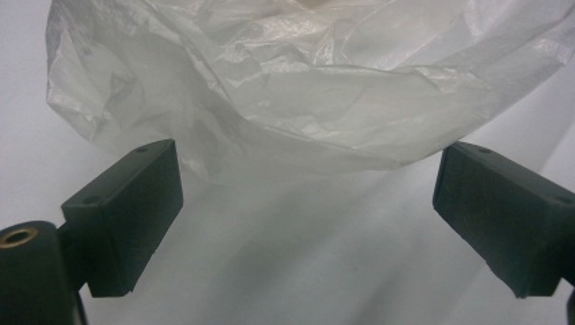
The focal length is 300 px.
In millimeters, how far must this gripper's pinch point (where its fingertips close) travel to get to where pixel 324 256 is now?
31

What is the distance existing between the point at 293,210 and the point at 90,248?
0.273 feet

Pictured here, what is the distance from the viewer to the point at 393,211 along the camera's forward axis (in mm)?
128

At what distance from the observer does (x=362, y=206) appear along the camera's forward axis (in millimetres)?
131

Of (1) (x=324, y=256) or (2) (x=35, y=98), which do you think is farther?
(2) (x=35, y=98)

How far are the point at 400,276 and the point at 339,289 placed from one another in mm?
24

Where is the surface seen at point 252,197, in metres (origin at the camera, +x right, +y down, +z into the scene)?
(-0.016, 0.016, 0.137)

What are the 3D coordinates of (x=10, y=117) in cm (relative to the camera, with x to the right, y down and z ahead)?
(-16.9, -2.8, 17.8)

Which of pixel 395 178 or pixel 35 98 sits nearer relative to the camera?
pixel 395 178

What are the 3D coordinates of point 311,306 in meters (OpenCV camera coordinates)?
(0.009, 0.053, 0.108)

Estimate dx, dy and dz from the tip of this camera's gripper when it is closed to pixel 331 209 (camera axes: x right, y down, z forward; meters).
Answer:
(0.010, 0.013, 0.018)

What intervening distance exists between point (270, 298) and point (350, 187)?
0.059 m

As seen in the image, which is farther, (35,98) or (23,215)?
(35,98)

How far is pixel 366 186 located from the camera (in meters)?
0.136

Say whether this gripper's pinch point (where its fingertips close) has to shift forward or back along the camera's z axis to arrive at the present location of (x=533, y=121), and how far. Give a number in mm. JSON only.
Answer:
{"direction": "forward", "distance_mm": 35}

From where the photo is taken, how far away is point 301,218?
5.09 inches

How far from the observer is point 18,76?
7.99 inches

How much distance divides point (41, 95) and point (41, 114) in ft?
0.065

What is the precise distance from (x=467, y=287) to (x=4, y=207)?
0.206 metres

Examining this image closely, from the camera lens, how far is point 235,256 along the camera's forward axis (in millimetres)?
121

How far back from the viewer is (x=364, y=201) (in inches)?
5.19

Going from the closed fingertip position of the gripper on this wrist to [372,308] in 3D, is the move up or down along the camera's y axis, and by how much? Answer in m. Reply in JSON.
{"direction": "down", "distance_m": 0.046}

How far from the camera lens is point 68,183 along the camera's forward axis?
0.481 feet

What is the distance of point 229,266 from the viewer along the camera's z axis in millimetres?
119

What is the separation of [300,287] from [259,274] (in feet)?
0.055
